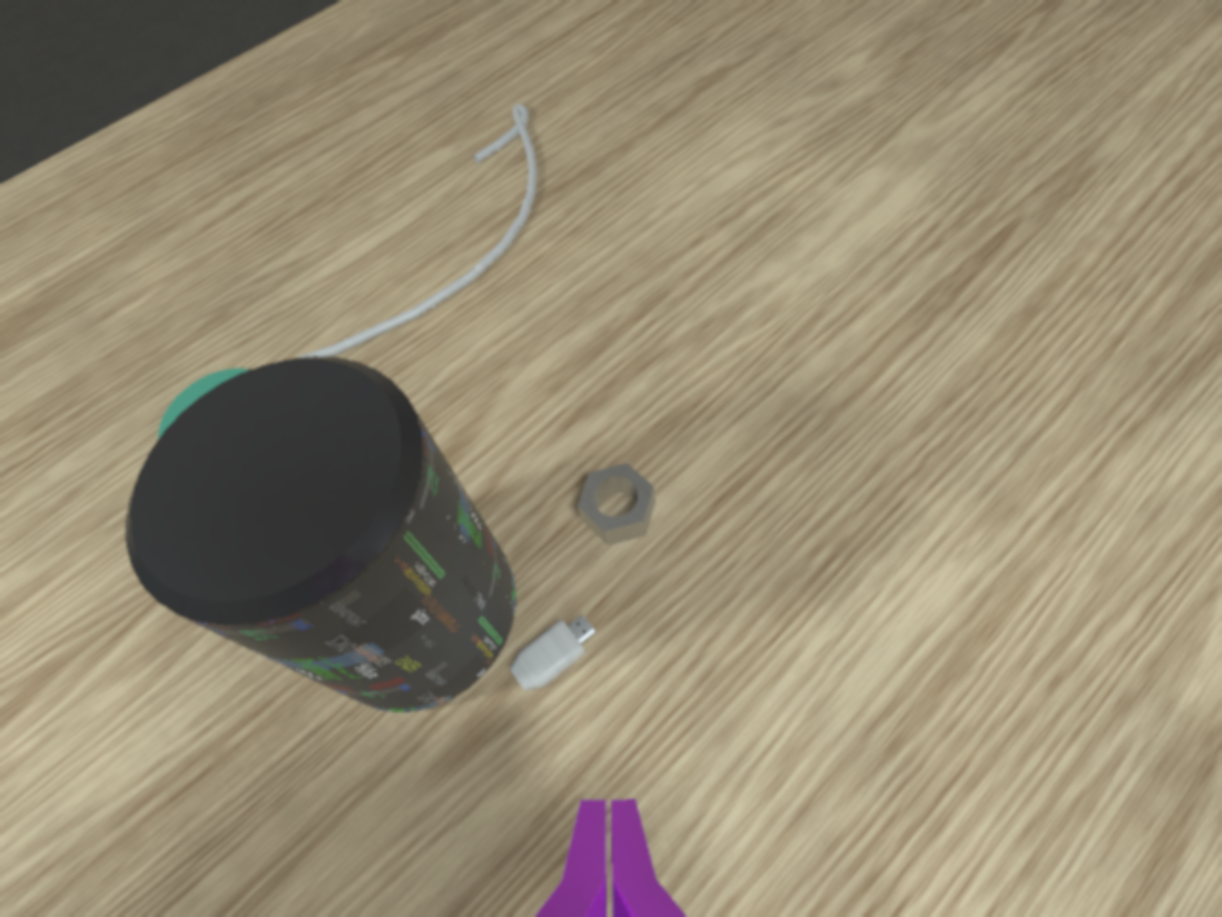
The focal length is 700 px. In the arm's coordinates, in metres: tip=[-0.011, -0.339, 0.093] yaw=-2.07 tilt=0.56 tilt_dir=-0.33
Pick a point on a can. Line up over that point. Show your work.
Can: at (323, 535)
Going straight down, the gripper lands at: (645, 859)
Gap right in the image ≈ -0.063 m
Gap up in the image ≈ 0.064 m
Image right, in the arm's axes = (cos(yaw), sin(yaw)) = (cos(-2.07), sin(-2.07)) = (-0.479, -0.878)
Image up, in the arm's axes = (-sin(yaw), cos(yaw)) = (0.878, -0.479)
Move = gap right * image right + gap up * image up = -0.063 * (-0.479, -0.878) + 0.064 * (0.878, -0.479) = (0.086, 0.025) m
Target = tip + move = (-0.011, -0.339) + (0.086, 0.025) = (0.075, -0.314) m
Length of the move = sqrt(0.086^2 + 0.025^2) = 0.090 m
Lined up before the move (within 0.02 m)? 0.090 >= 0.02, so no
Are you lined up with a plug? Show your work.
Plug: at (550, 654)
Going straight down, the gripper lands at: (645, 859)
Gap right in the image ≈ -0.030 m
Gap up in the image ≈ 0.062 m
Image right, in the arm's axes = (cos(yaw), sin(yaw)) = (cos(-2.07), sin(-2.07)) = (-0.479, -0.878)
Image up, in the arm's axes = (-sin(yaw), cos(yaw)) = (0.878, -0.479)
Move = gap right * image right + gap up * image up = -0.030 * (-0.479, -0.878) + 0.062 * (0.878, -0.479) = (0.069, -0.003) m
Target = tip + move = (-0.011, -0.339) + (0.069, -0.003) = (0.058, -0.342) m
Length of the move = sqrt(0.069^2 + (-0.003)^2) = 0.069 m
Lined up (within 0.02 m)? 0.069 >= 0.02, so no
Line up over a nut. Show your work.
Nut: at (611, 486)
Going straight down, the gripper lands at: (645, 859)
Gap right in the image ≈ -0.007 m
Gap up in the image ≈ 0.126 m
Image right, in the arm's axes = (cos(yaw), sin(yaw)) = (cos(-2.07), sin(-2.07)) = (-0.479, -0.878)
Image up, in the arm's axes = (-sin(yaw), cos(yaw)) = (0.878, -0.479)
Move = gap right * image right + gap up * image up = -0.007 * (-0.479, -0.878) + 0.126 * (0.878, -0.479) = (0.114, -0.054) m
Target = tip + move = (-0.011, -0.339) + (0.114, -0.054) = (0.103, -0.393) m
Length of the move = sqrt(0.114^2 + (-0.054)^2) = 0.126 m
Lined up before the move (within 0.02 m)? 0.126 >= 0.02, so no
